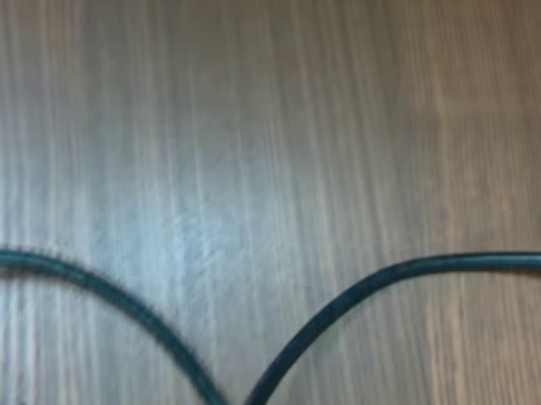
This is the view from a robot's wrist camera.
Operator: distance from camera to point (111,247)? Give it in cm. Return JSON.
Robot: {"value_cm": 21.1}
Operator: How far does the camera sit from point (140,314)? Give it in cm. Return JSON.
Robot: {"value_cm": 20.6}
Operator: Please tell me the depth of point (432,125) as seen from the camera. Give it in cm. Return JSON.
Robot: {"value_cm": 24.1}
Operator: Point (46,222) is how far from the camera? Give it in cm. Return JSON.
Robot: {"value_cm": 21.1}
